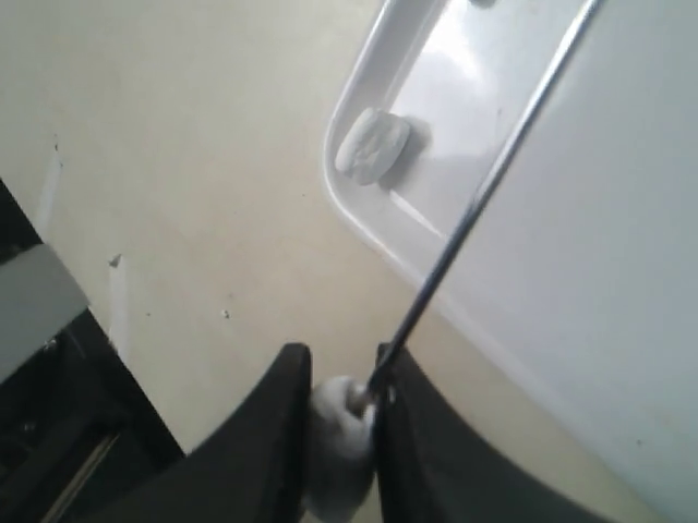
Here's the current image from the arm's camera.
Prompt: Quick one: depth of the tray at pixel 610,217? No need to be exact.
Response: 15 centimetres

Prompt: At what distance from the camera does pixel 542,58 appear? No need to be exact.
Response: 16 centimetres

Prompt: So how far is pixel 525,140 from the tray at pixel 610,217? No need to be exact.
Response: 3 centimetres

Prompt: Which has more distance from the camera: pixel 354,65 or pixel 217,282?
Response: Pixel 217,282

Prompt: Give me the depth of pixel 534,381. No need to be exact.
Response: 17 centimetres

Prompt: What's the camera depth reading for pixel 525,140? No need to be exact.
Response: 17 centimetres

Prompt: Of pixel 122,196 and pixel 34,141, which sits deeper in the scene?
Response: Pixel 34,141

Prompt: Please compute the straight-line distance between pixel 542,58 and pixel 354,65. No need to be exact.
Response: 7 centimetres

